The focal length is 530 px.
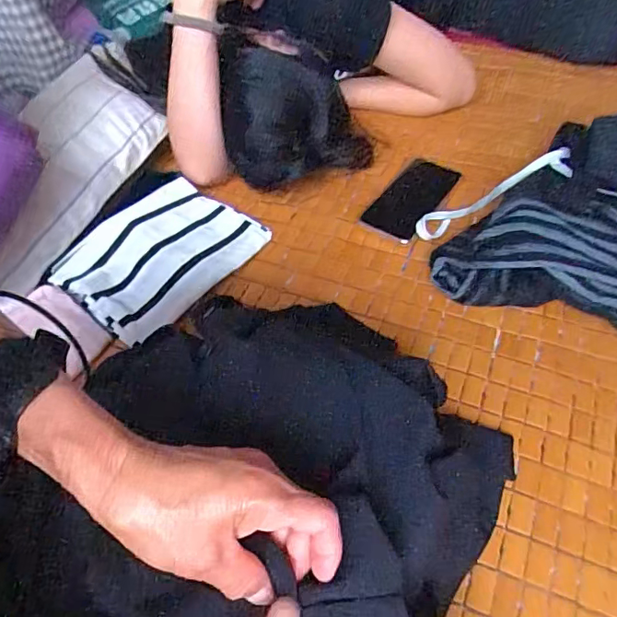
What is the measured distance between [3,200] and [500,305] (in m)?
0.56

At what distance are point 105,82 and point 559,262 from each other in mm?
659

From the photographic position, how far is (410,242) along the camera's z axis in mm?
653

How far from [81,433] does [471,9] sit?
864 millimetres

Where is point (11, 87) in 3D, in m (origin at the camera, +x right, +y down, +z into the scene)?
(-0.460, -0.342, 0.814)

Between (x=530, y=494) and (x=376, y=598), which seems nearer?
(x=376, y=598)

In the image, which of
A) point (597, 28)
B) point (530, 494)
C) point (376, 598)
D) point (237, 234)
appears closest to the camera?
point (376, 598)

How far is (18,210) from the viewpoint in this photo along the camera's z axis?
0.59 metres

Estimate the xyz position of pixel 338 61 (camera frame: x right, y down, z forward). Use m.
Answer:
(0.045, -0.371, 0.788)

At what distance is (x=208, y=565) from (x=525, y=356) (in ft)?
1.36

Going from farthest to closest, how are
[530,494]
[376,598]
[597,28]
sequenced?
[597,28] → [530,494] → [376,598]

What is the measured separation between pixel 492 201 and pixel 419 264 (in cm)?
14.0

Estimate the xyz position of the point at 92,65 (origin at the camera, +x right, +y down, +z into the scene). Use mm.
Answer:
(-325, -366, 792)

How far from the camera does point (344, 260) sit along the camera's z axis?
2.130 ft

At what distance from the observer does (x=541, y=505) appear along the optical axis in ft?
1.48

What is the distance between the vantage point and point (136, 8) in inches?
41.60

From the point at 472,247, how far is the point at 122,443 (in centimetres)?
43.4

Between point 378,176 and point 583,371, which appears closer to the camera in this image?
point 583,371

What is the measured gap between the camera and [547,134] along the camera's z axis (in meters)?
0.80

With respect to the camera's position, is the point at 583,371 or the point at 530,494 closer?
the point at 530,494

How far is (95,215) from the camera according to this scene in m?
0.64

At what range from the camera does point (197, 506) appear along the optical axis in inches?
9.73

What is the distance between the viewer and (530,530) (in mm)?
438
